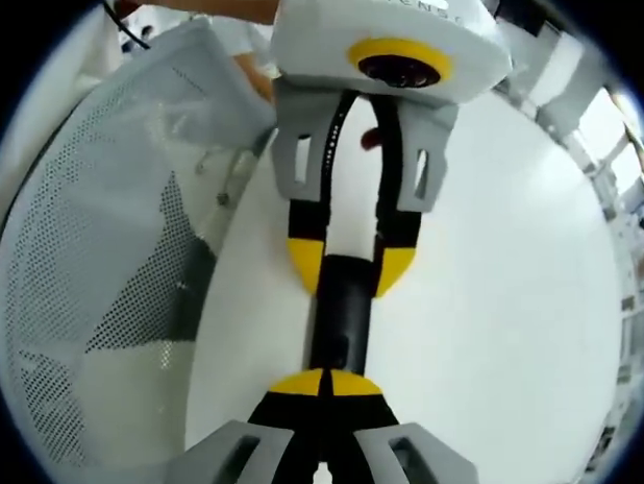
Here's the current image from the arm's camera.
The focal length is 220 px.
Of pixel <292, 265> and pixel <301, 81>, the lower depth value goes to pixel <301, 81>.
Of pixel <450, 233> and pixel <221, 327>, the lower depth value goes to pixel <221, 327>.
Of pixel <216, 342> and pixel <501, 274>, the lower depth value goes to pixel <216, 342>.
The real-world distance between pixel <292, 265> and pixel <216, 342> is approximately 8 centimeters.
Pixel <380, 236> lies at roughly 13 centimeters from the camera.
